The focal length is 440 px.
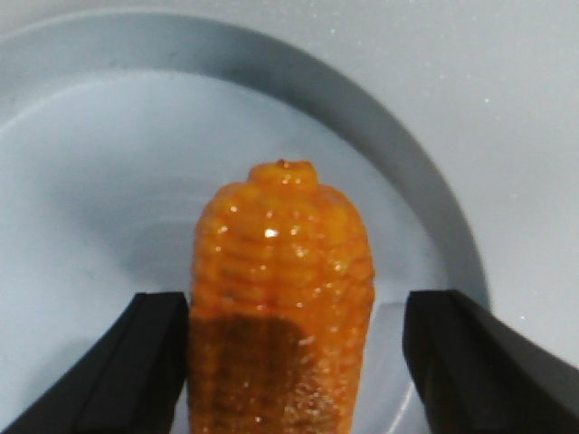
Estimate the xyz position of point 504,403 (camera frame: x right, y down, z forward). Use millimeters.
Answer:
(37, 33, 75)

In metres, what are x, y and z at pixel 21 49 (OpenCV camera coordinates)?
(-0.074, -0.044, 0.125)

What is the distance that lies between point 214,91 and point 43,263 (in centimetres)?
7.3

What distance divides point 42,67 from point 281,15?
0.225 ft

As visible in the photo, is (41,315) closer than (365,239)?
No

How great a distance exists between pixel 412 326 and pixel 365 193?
4.3cm

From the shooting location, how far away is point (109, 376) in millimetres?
80

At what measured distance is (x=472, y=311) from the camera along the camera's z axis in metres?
0.097

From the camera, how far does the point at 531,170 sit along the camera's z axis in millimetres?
135

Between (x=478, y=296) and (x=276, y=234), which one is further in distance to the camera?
(x=478, y=296)

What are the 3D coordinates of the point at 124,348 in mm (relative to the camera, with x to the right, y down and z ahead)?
(-32, 28, 87)

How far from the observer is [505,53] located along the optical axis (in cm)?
12.8

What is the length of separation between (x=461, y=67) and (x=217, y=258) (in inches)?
3.49

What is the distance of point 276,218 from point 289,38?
0.190ft

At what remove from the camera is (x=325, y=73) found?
0.396 feet

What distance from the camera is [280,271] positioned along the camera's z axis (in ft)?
0.314

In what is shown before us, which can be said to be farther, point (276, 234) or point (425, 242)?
point (425, 242)

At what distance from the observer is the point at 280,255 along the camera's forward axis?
96 mm

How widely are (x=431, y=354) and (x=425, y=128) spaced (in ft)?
0.219

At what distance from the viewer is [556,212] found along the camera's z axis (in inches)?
5.40

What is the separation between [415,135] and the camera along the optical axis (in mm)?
132
